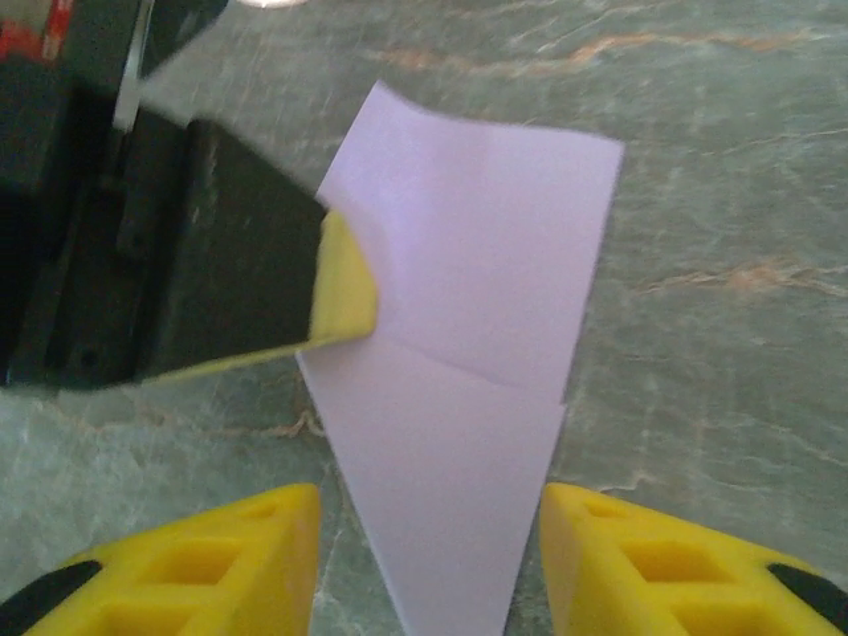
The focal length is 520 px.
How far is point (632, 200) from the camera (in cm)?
18.0
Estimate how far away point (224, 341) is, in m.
0.11
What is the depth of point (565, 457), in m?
0.15
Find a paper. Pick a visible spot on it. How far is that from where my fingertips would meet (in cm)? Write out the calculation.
Where the fingertips would meet: pixel (431, 508), depth ≈ 9.3 cm
Paper: pixel (475, 217), depth ≈ 19.0 cm
Ahead = object depth − fingertip depth = 19.0 − 9.3 = 9.7 cm
Right of the fingertips ≈ 1.6 cm
Down from the fingertips ≈ -7.0 cm
Straight-line distance = √(ahead² + right² + down²) = √(9.7² + 1.6² + (-7.0)²) = 12.1 cm
